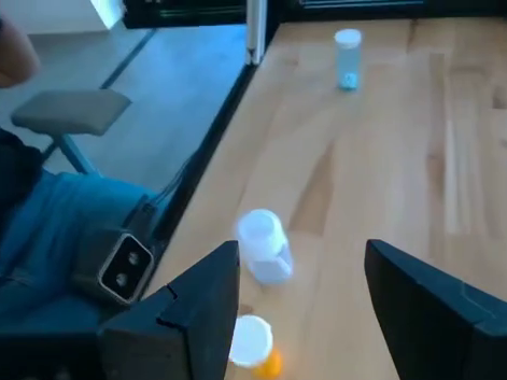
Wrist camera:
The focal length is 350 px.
### If the gripper moves 0.03m in the direction it points, is it still short of the small yellow bottle near (254, 355), or not?
Options: Yes | No
Yes

### Figure out the distance from the fingertips to the white-capped bottle near (262, 238).
Options: 0.227m | 0.124m
0.124m

### Should the end effector go left or right so it's aligned with the small yellow bottle near (254, 355)?
Options: right | left
left

### Find the gripper-frame vertical offset from the pointing axis to the small yellow bottle near (254, 355).
Options: 0.091m down | 0.091m up
0.091m down

